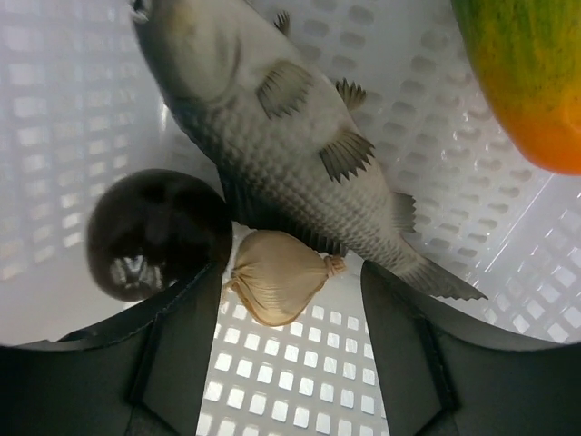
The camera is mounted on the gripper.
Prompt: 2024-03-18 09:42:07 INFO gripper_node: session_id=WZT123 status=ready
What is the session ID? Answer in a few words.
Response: WZT123

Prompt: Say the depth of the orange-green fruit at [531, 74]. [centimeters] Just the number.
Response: 10.3

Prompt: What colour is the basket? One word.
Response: White

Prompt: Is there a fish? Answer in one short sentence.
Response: Yes, there is a fish in view.

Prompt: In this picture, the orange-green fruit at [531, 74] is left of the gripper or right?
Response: right

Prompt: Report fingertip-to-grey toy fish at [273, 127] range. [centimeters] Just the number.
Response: 5.8

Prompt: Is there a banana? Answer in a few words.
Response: No, no banana.

